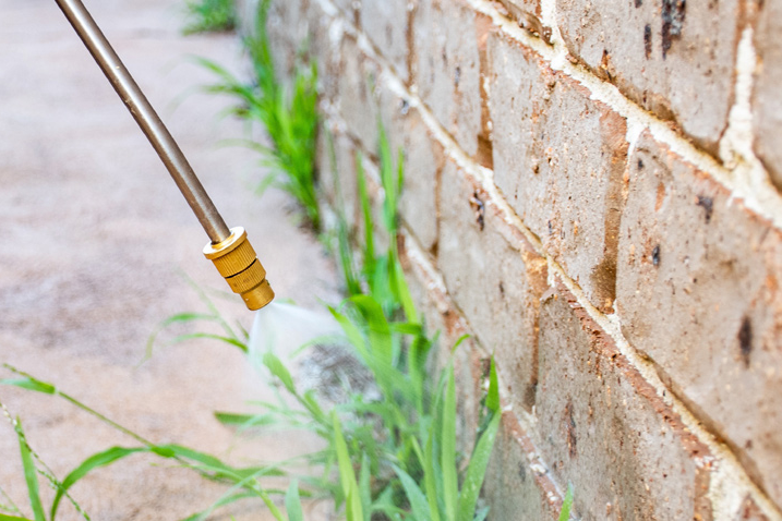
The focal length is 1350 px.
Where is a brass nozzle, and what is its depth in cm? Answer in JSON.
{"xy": [240, 268], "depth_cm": 67.3}
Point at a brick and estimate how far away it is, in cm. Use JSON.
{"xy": [757, 346], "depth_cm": 50.8}
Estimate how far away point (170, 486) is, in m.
1.03
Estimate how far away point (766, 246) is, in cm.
49.9
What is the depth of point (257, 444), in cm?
108.1
